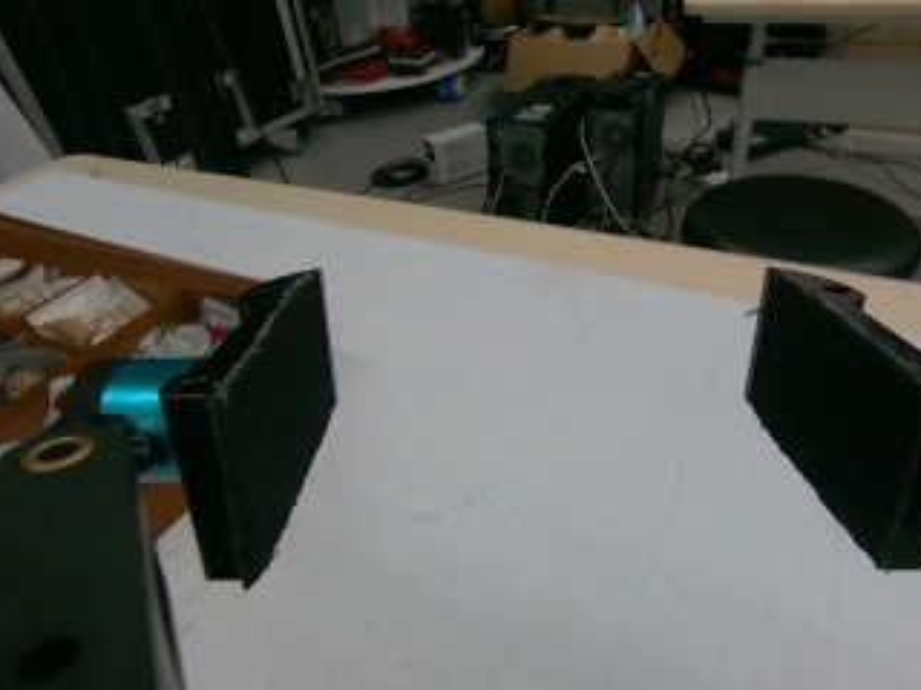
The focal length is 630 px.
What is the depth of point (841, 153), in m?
2.027
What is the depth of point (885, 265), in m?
0.776
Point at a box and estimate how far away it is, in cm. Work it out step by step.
Pixel: (556, 47)
Opposite edges: (508, 58), (679, 41)
Apparent span = sqrt((679 - 508)**2 + (58 - 41)**2) = 172 px
True span ~ 68.3 cm
Depth = focal length * true span / apparent span = 630 * 68.3 / 172 = 250.2 cm
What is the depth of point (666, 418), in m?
0.292
